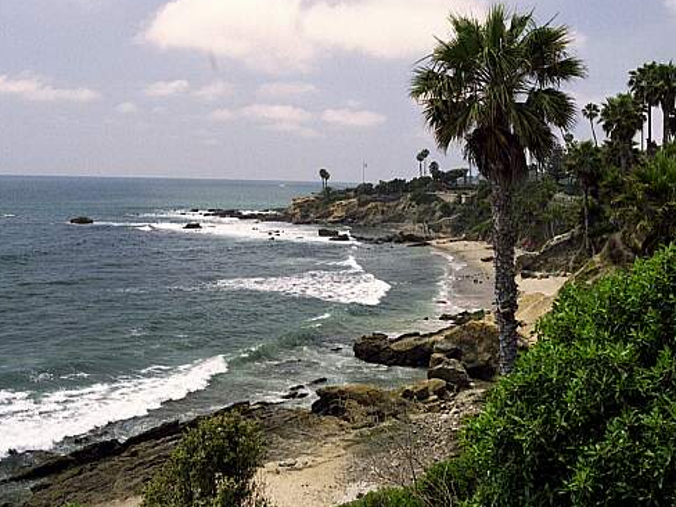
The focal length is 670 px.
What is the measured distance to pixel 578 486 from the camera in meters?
5.93

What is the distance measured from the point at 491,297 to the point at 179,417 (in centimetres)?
3312

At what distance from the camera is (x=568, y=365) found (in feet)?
21.8

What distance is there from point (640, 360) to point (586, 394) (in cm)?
86

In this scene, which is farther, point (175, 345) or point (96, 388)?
point (175, 345)

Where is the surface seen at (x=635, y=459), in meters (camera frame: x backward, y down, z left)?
(-5.88, 1.78, -2.57)

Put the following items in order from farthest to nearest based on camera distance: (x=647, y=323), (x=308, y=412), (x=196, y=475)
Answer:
(x=308, y=412) → (x=196, y=475) → (x=647, y=323)

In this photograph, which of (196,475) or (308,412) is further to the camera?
(308,412)

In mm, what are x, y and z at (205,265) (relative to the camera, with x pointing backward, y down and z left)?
(-68913, 1223, 13684)

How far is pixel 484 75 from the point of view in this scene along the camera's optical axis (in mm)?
13460

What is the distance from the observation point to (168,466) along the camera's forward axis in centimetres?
1345

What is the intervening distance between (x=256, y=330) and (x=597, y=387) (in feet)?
115

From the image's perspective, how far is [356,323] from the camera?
43.1 meters

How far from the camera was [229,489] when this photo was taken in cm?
1203

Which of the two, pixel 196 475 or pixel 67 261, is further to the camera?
pixel 67 261

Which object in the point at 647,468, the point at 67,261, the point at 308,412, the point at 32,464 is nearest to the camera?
the point at 647,468

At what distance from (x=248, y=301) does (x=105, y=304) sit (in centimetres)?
1008

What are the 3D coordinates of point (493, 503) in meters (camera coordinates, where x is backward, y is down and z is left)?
(-6.91, 2.56, -1.59)

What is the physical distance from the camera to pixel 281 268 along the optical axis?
67.5 metres

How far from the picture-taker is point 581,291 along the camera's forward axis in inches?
336

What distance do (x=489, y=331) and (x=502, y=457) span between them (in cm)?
2637

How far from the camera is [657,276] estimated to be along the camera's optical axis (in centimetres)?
703

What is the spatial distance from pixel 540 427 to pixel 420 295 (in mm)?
47066
